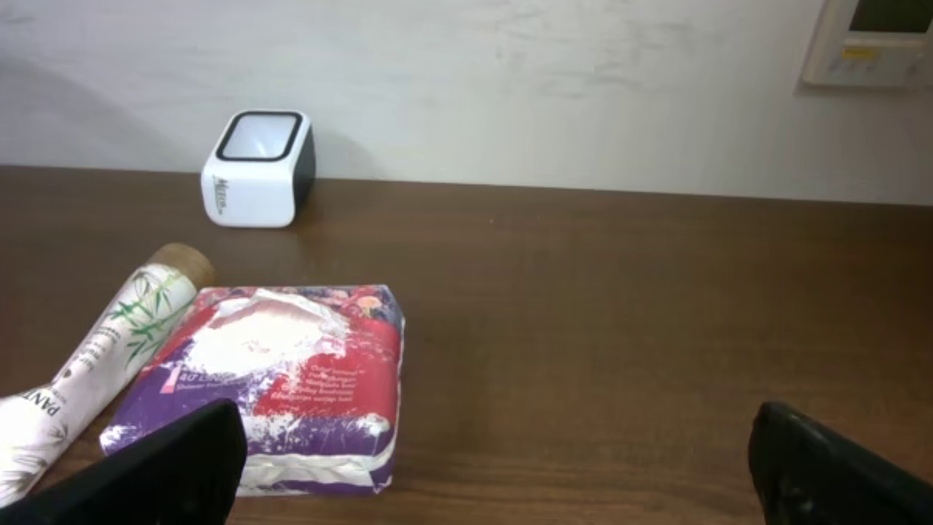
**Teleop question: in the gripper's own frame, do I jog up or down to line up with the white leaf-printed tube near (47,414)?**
down

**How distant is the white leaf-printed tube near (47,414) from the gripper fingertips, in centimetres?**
28.7

